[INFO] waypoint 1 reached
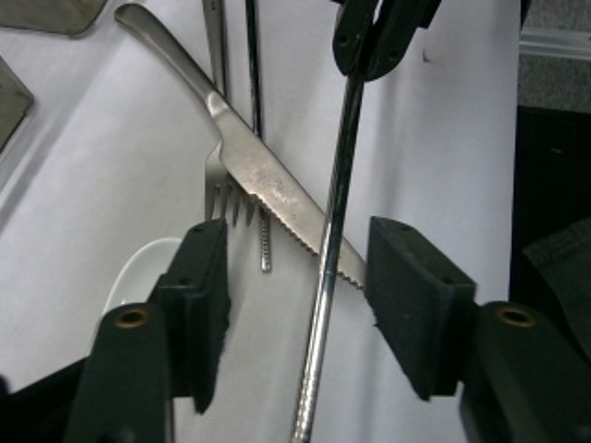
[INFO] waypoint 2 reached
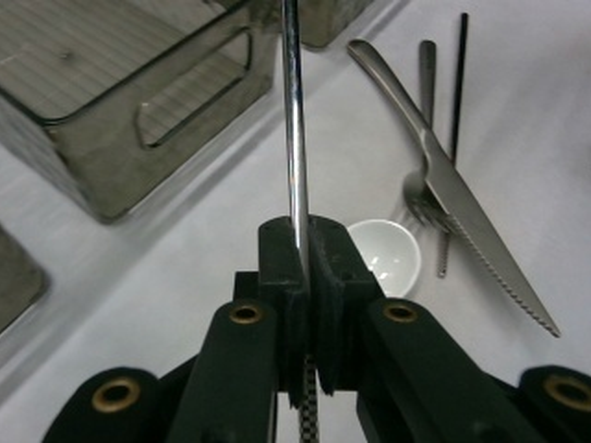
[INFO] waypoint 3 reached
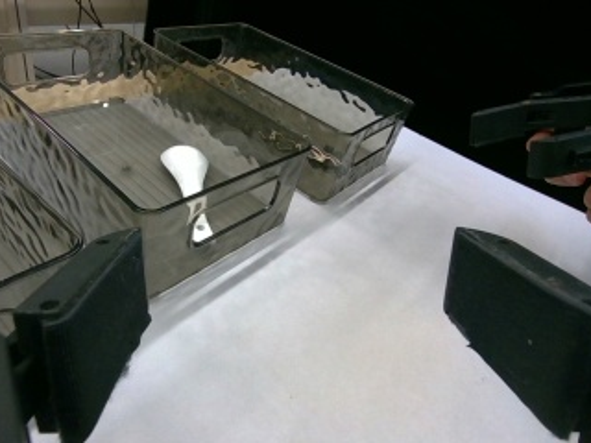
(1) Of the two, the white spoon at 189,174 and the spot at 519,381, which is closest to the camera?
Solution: The spot at 519,381 is the nearer one.
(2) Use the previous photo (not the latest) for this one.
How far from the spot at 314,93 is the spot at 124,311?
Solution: Somewhere around 19 centimetres.
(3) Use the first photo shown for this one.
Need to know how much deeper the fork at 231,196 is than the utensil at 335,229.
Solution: Roughly 4 centimetres.
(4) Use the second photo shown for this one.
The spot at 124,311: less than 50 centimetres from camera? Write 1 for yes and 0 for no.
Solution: 1
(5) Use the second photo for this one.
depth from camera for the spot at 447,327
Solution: 20 centimetres from the camera.
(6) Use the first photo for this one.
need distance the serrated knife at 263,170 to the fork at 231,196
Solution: ~2 centimetres
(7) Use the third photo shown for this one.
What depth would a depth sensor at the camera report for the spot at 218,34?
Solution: Somewhere near 51 centimetres.
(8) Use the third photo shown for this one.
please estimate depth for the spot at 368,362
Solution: Roughly 26 centimetres from the viewpoint.
